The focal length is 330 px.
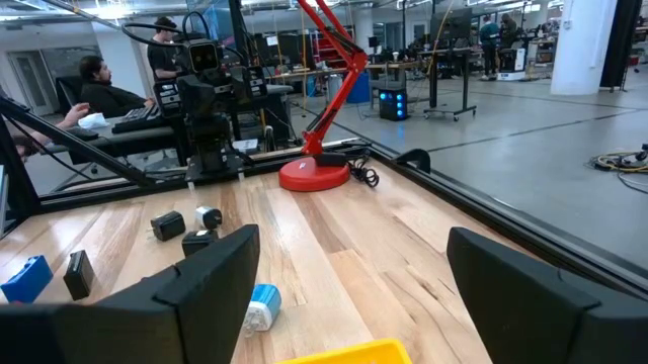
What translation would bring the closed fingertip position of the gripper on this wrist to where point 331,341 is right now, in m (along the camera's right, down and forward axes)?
(-0.004, 0.125, 0.190)

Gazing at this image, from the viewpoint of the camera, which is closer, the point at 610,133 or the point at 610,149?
the point at 610,149

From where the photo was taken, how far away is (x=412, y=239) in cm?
44.5

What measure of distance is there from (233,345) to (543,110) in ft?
19.51

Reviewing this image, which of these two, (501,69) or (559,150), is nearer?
(559,150)

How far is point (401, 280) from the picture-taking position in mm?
369

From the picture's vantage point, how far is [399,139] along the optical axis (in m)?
4.33

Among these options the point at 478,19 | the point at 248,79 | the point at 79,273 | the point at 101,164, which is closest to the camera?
the point at 79,273

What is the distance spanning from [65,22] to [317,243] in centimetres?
531.5

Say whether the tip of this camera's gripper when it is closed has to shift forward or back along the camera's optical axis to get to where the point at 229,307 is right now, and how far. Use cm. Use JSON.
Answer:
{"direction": "back", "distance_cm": 2.7}

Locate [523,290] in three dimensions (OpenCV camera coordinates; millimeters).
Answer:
(44, 24, 72)

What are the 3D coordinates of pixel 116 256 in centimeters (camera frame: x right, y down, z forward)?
(-30.0, 10.5, 47.2)

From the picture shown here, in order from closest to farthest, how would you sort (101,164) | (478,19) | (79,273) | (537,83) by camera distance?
(79,273), (101,164), (478,19), (537,83)

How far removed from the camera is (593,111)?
15.193 ft

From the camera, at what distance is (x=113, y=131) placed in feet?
3.50

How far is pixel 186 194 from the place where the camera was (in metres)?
0.68

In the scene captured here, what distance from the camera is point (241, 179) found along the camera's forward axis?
730 millimetres

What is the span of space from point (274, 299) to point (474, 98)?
606.5 cm

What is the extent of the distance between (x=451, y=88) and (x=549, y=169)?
3.31 meters

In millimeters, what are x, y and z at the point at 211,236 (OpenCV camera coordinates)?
(-152, 70, 441)

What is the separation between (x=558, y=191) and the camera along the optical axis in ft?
8.63

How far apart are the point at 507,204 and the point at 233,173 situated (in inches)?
94.36

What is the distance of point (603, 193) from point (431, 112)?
307.7cm

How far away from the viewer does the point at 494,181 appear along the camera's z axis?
291.5cm

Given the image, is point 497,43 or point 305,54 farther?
point 497,43

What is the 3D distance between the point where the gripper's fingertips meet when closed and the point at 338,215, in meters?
0.42

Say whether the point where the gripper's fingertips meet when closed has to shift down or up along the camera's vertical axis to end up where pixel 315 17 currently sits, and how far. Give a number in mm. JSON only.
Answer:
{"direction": "up", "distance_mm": 332}
